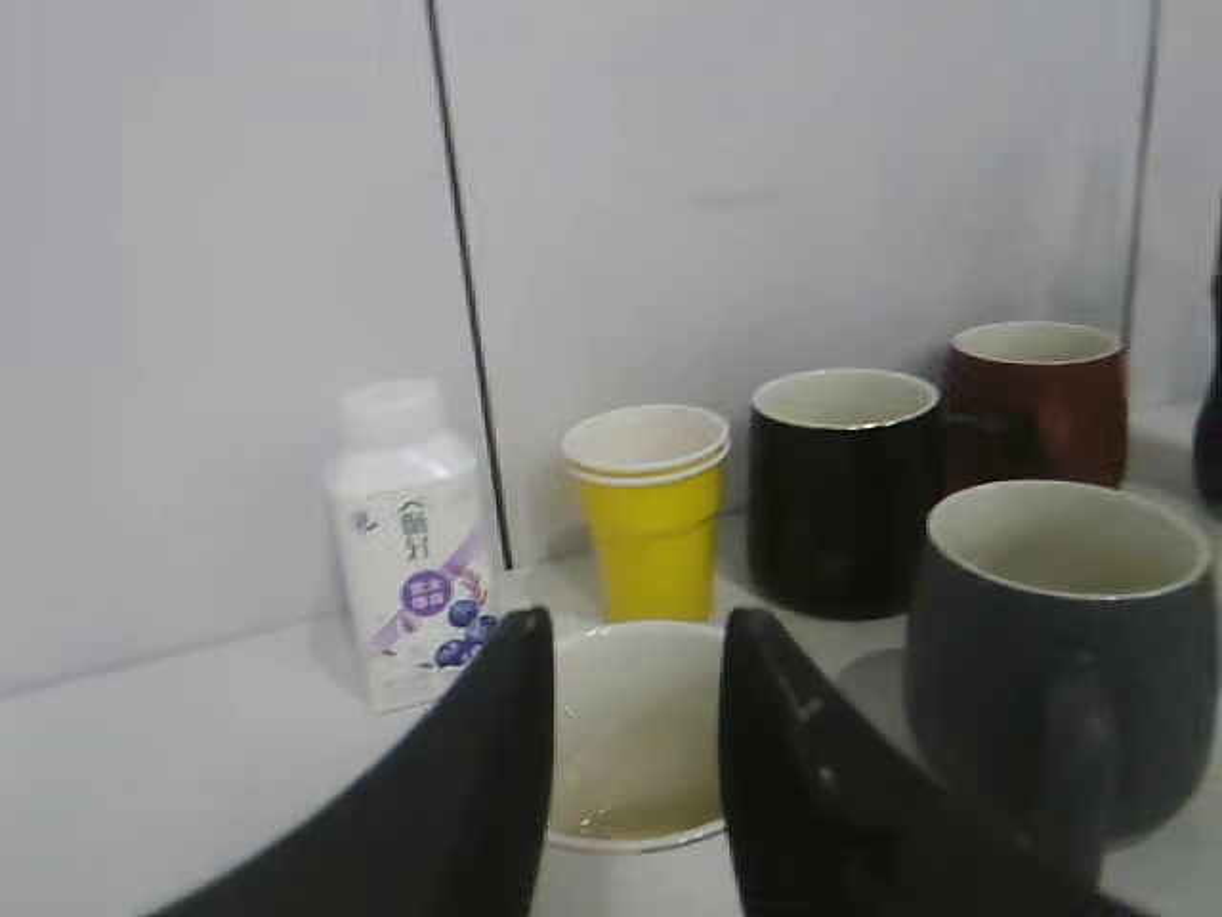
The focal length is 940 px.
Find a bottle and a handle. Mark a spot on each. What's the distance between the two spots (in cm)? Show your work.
Bottle: pixel (405, 482), depth: about 35.5 cm
Handle: pixel (1075, 774), depth: about 24.4 cm
Offset across the image: about 20.9 cm
Depth offset = 35.5 - 24.4 = 11.1 cm
Straight-line distance = sqrt(offset across the image^2 + depth offset^2) = sqrt(20.9^2 + 11.1^2) = 23.7 cm
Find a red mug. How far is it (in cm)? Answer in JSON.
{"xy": [1037, 396], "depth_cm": 45.0}
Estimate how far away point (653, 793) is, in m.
0.256
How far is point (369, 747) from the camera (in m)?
0.356
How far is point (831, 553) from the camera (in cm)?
40.3
